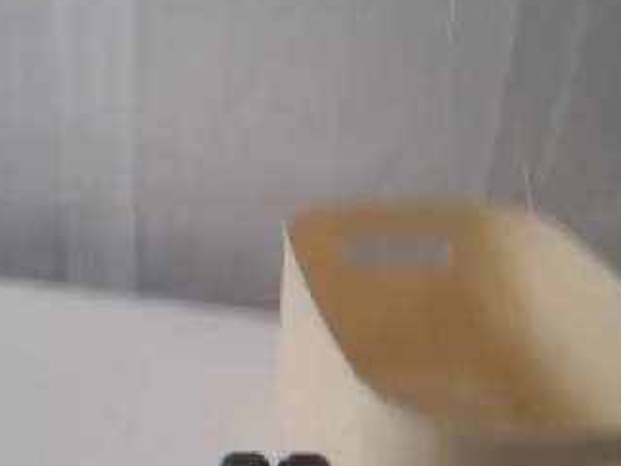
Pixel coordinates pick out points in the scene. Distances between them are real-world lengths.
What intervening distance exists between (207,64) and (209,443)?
282 mm

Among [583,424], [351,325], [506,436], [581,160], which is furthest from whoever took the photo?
[581,160]

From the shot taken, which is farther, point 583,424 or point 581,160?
point 581,160

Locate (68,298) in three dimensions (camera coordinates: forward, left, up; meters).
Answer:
(0.771, 0.201, -0.054)

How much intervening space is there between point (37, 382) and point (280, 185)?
0.239m

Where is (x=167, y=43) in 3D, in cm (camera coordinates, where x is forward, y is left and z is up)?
(70.2, 10.6, 14.1)

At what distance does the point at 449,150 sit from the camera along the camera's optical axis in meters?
0.721

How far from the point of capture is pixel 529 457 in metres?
0.382

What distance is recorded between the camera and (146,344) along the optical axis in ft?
2.344

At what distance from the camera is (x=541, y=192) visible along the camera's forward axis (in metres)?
0.729

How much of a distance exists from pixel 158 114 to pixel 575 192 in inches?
12.71

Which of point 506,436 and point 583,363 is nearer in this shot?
point 506,436

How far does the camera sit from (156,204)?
757 mm

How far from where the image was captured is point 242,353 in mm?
723

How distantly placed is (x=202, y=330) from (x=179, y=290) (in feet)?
0.178

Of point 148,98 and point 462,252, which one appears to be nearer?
point 462,252

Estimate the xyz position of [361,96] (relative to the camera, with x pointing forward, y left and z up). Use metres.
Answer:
(0.708, -0.037, 0.101)

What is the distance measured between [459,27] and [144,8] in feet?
0.744

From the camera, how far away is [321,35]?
691 mm

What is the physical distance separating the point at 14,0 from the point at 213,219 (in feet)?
0.729

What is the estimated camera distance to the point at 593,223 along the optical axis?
0.735m

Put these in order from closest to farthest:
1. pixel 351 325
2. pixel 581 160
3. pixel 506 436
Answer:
pixel 506 436 → pixel 351 325 → pixel 581 160

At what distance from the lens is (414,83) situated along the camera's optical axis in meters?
0.701
